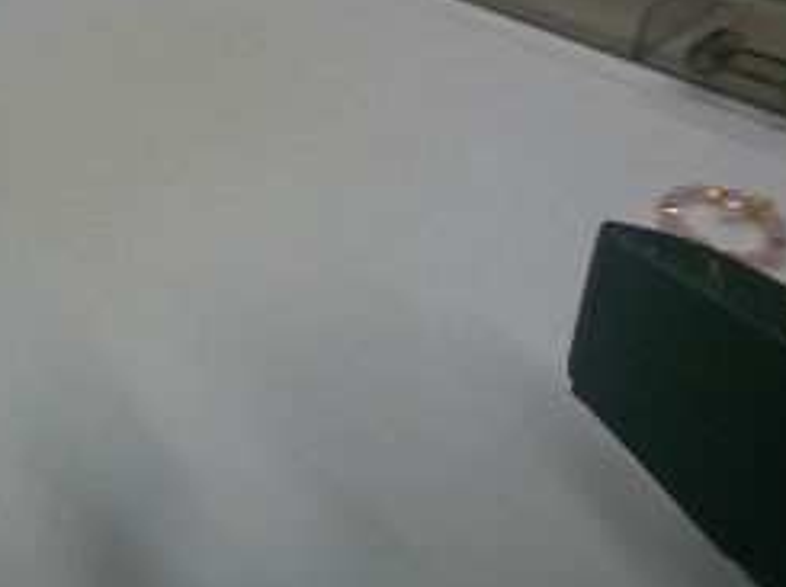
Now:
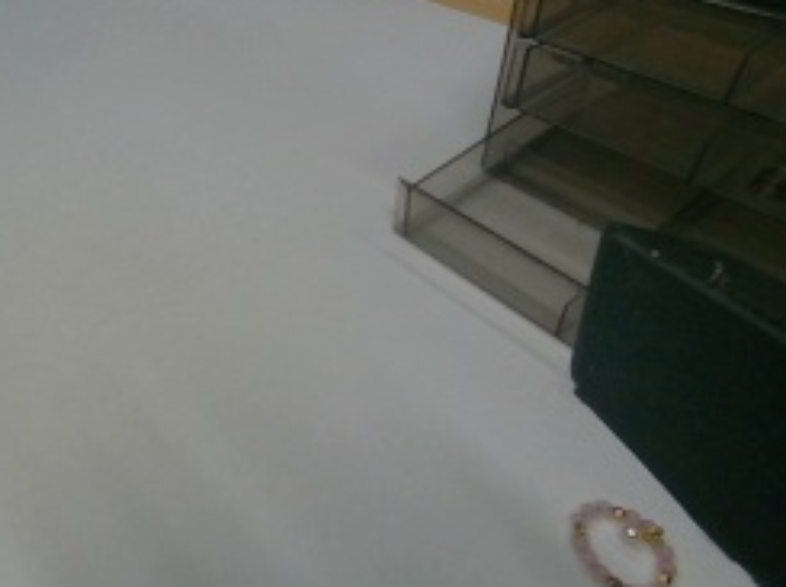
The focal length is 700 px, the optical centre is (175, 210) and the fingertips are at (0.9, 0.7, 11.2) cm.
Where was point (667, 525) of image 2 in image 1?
[778, 200]
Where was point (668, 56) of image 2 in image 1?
out of view
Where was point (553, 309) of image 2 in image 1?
[627, 38]
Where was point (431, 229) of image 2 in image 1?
out of view
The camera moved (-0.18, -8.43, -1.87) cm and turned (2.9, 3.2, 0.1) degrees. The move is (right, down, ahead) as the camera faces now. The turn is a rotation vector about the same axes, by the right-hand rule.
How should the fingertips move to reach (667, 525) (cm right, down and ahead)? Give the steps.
Same point in image 1: (778, 200)
Lens distortion: small
Corrected for the turn = (778, 200) rotated by (-2.9, -3.2, -0.1) degrees = (713, 234)
Shift in y = 234 − 525 = -291 px
Pixels from centre = 234 − 210 = 24 px
Depth = (focal length × move down − pixels from centre × move ahead) ÷ shift = (700 × (-8.43) − 24 × (-1.87)) ÷ (-291) = (-5901 − (-44.88)) ÷ (-291) = -5856.12 ÷ (-291) = 20.1 cm
Right of the camera ≈ 14.3 cm
Down from the camera ≈ 9.2 cm
From the fingertips = (right, down, depth) − fingertips = (14.3, 9.2, 20.1) − (0.9, 0.7, 11.2) = (13.4, 8.5, 8.9) cm
Would the fingertips close on that exact spot? no
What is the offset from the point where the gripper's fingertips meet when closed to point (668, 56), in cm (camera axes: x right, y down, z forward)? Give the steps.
Same point in image 1: out of view, so can't triangulate
Depth by eye ≈ 24.5 cm
Right of the camera ≈ 17.5 cm
Down from the camera ≈ -5.5 cm
From the fingertips = (right, down, depth) − fingertips = (17.5, -5.5, 24.5) − (0.9, 0.7, 11.2) = (16.6, -6.2, 13.3) cm
Would the fingertips close on that exact spot? no
